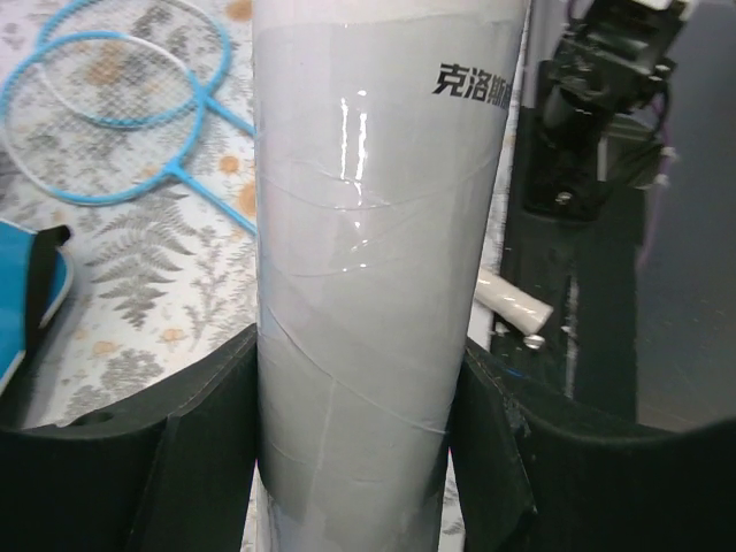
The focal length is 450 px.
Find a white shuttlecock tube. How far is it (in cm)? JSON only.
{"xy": [384, 94], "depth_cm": 8.1}
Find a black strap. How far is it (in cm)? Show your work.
Location: (41, 259)
Endpoints: (24, 334), (54, 228)
Apparent size = sqrt((54 - 24)^2 + (334 - 228)^2) = 110 px
True size ≈ 8.8 cm
Distance from the camera = focal length * true size / apparent size = 450 * 8.8 / 110 = 36.0 cm
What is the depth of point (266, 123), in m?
0.095
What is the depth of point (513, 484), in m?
0.074
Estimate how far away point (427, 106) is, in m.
0.082
